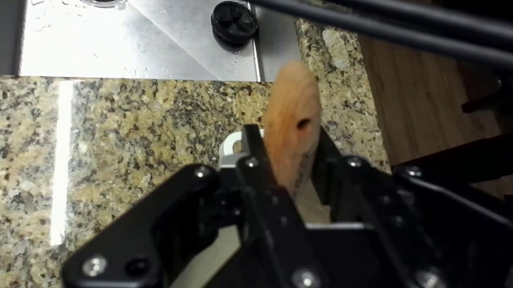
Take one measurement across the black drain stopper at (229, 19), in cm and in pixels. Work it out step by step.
True size: about 8.6 cm
Edge pixels: (215, 7), (251, 38)
Size in pixels = sqrt((251 - 215)^2 + (38 - 7)^2) = 48 px
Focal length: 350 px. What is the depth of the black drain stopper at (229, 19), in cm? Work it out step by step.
Distance = focal length * true size / size in pixels = 350 * 8.6 / 48 = 62.7 cm
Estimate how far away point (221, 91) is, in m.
0.424
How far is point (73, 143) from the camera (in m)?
0.360
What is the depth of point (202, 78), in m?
0.603
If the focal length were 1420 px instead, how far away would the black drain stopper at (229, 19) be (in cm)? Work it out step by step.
Distance = focal length * true size / size in pixels = 1420 * 8.6 / 48 = 254.4 cm
